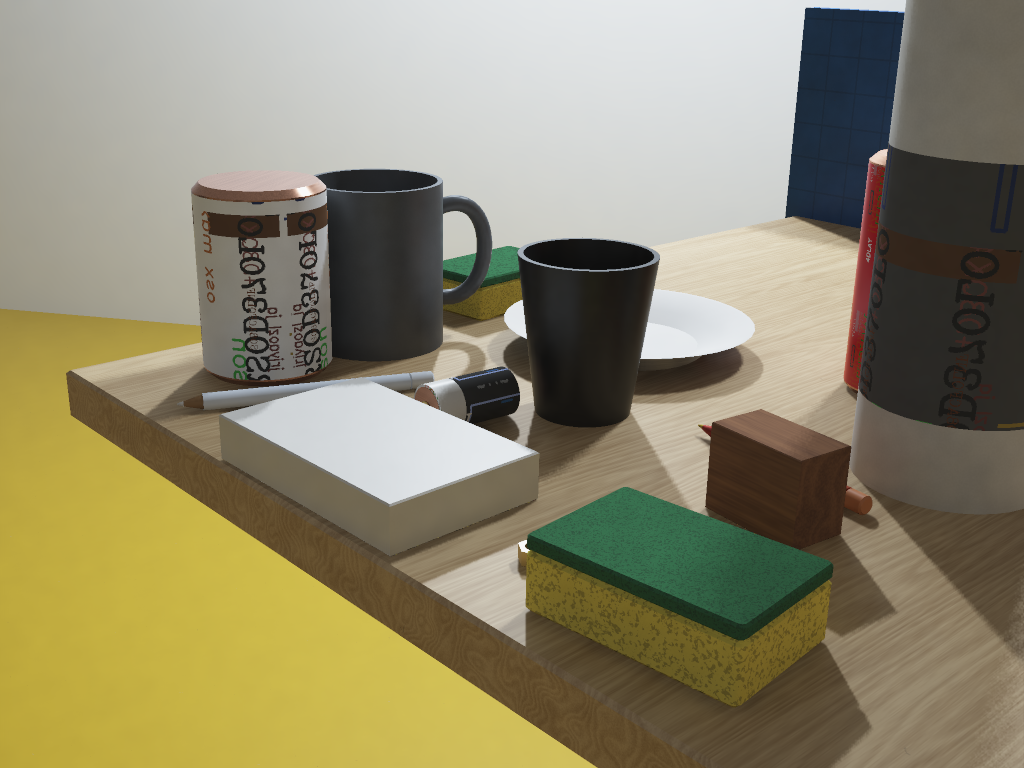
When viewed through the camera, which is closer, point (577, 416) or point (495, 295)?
point (577, 416)

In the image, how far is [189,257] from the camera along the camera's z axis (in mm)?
3359

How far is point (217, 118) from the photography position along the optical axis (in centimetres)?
320.6

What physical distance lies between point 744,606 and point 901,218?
0.697 feet

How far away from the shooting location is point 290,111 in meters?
3.156

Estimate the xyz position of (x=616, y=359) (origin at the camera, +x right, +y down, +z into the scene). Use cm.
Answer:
(5.3, -1.2, 60.9)

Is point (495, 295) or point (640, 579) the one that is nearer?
point (640, 579)

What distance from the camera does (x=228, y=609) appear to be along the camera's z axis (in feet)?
6.410

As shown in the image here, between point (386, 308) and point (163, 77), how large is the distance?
2.748 m

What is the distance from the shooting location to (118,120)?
10.723ft

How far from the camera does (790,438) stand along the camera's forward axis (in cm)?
50.4

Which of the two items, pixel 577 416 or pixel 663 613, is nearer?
pixel 663 613

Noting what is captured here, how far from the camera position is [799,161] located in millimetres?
1131

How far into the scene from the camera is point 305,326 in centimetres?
66.8

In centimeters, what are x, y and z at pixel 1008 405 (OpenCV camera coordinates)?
(21.4, 0.9, 51.6)

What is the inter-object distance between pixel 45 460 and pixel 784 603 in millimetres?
2366

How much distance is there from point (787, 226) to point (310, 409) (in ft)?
2.138

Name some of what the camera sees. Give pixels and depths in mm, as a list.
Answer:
- can (263, 276): 647 mm
- mug (393, 261): 699 mm
